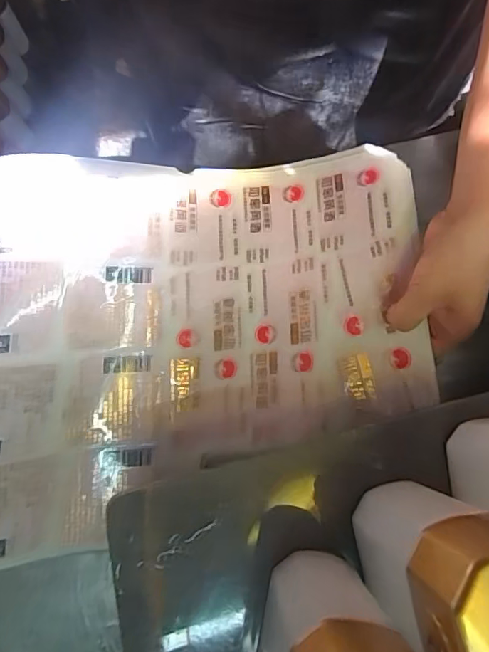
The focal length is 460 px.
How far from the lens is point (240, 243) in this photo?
16.30 inches

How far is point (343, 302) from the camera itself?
368 mm

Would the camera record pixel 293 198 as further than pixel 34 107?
No

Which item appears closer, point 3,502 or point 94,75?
point 3,502

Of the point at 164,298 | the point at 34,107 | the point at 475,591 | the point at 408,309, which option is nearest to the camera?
the point at 475,591

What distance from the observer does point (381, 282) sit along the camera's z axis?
364mm

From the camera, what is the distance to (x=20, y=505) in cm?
36.9

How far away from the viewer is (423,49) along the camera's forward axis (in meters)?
0.40

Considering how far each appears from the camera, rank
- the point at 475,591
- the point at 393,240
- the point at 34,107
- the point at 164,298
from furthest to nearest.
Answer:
the point at 34,107 → the point at 164,298 → the point at 393,240 → the point at 475,591

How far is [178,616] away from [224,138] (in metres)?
0.46

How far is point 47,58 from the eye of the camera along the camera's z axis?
836 mm

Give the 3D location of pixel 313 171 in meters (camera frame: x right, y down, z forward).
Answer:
(0.065, -0.146, 0.411)

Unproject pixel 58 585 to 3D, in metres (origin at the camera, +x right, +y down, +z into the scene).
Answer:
(-0.141, 0.193, 0.383)

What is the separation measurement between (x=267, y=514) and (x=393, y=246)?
0.22 meters

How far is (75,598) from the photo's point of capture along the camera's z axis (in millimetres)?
381

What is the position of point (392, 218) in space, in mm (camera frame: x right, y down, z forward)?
(122, -90, 365)

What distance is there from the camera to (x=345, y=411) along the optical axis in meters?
0.36

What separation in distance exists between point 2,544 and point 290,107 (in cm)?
50.1

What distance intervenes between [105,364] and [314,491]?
0.641 feet

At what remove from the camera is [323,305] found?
1.234ft

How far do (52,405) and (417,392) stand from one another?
27.7cm

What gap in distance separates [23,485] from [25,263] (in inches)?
6.57

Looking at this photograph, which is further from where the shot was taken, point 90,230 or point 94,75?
point 94,75
